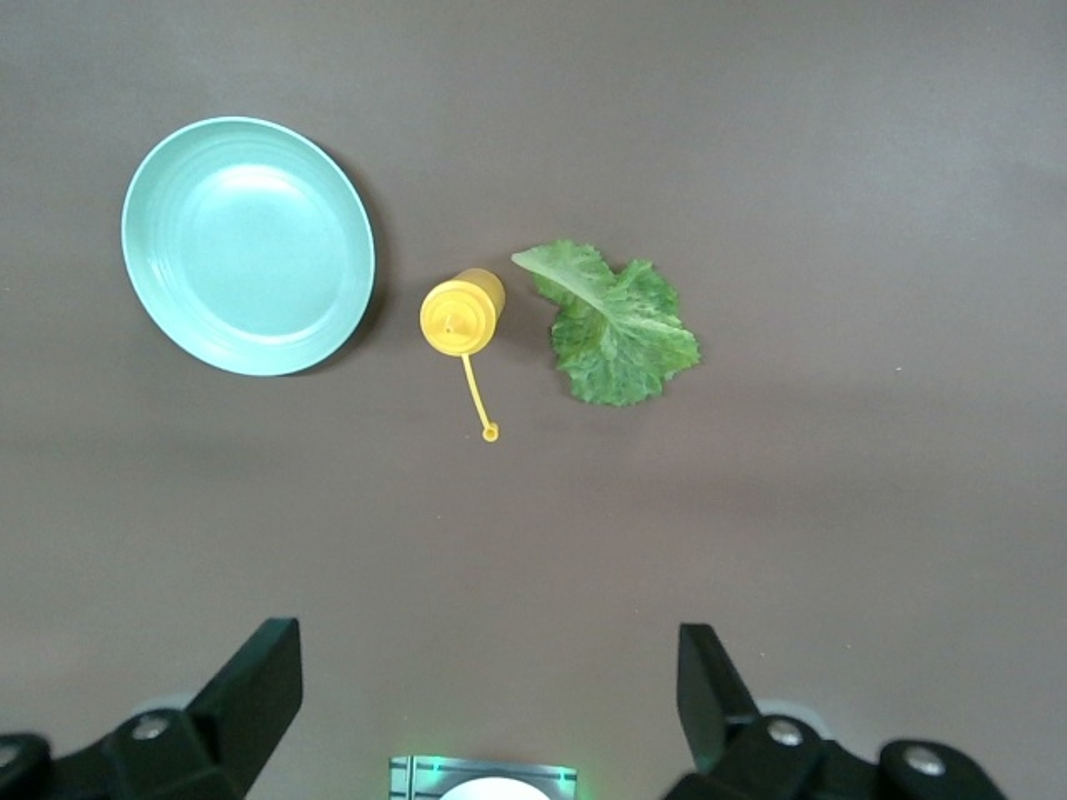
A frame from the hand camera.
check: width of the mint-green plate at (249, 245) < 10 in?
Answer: yes
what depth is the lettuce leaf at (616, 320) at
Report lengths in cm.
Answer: 52.4
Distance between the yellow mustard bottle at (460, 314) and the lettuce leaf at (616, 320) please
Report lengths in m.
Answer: 0.173
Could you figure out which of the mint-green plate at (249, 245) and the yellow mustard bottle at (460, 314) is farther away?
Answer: mint-green plate
